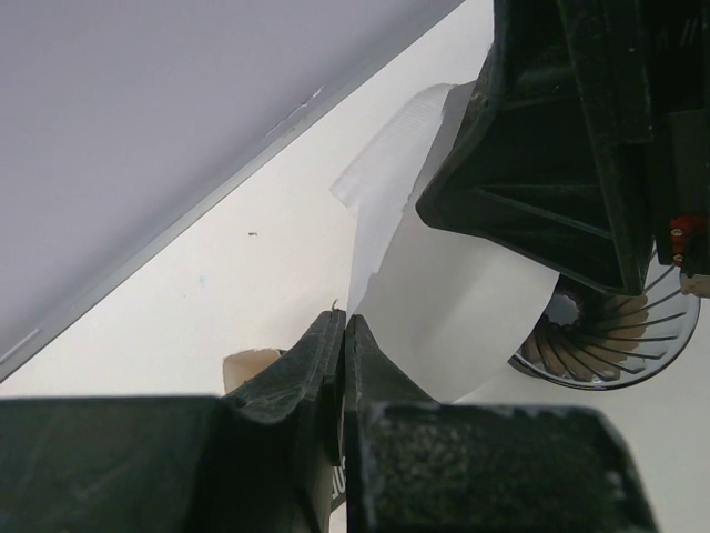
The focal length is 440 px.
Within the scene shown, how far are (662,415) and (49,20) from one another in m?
0.61

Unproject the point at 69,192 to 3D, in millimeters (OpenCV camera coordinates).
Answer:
(-318, -85, 471)

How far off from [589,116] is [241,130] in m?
0.53

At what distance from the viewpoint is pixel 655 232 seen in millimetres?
104

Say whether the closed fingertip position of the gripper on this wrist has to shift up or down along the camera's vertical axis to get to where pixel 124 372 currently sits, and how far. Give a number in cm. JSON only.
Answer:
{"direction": "down", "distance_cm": 11.1}

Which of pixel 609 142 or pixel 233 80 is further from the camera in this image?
pixel 233 80

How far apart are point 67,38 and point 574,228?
1.401 feet

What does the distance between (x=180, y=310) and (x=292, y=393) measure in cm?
50.7

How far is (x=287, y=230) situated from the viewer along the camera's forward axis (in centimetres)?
52.6

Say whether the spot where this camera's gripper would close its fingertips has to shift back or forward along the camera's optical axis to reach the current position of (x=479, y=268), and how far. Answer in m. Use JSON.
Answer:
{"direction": "forward", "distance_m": 0.022}

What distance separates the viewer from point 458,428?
0.106 ft

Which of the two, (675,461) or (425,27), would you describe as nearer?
(675,461)

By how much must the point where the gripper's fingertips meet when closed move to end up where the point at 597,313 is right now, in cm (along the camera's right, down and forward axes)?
(16.1, 1.2, 13.5)

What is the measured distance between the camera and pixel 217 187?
22.67 inches

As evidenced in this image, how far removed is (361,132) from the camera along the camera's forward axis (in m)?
0.53

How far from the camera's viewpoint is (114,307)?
1.864 feet

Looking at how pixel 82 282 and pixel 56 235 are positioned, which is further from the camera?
pixel 82 282

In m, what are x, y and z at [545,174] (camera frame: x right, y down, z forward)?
(0.049, -0.025, 0.114)

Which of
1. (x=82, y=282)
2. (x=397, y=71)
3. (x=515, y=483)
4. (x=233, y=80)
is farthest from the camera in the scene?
(x=82, y=282)

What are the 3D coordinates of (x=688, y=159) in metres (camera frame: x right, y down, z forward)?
(0.064, -0.022, 0.083)

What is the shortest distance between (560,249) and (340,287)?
1.205 ft

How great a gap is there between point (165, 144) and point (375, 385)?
50.0 cm

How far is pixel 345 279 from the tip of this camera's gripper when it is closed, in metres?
0.34

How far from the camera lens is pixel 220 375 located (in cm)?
50.0

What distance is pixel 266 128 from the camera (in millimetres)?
568

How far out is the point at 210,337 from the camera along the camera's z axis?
1.698 feet

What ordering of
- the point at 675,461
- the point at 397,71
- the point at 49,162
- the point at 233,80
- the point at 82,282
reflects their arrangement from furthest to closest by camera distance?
the point at 82,282 > the point at 397,71 > the point at 233,80 > the point at 49,162 > the point at 675,461
